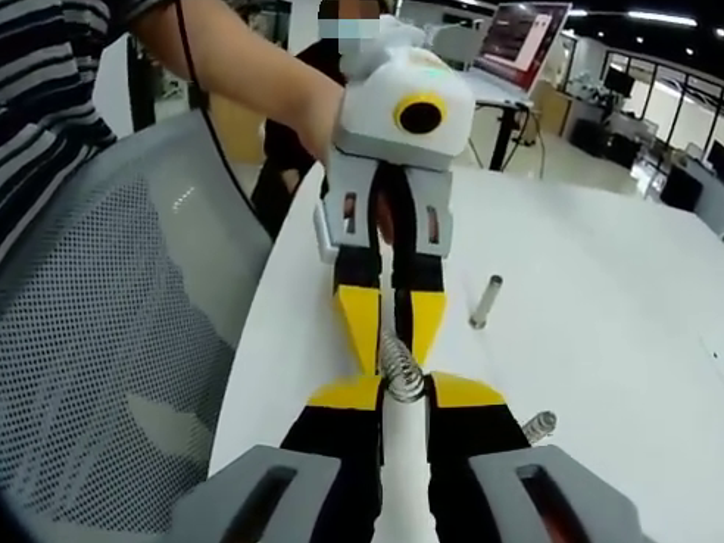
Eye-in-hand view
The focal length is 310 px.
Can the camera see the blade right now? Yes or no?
No.

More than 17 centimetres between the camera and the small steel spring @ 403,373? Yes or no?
No.

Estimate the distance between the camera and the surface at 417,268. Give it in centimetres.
16.8 centimetres.

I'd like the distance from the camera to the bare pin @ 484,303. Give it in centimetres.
25.6 centimetres.

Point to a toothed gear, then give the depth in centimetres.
I can't tell, because I don't see any toothed gear.

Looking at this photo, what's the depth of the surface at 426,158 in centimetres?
17.4 centimetres.

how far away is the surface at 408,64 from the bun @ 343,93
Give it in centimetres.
I don't see any bun in this image.

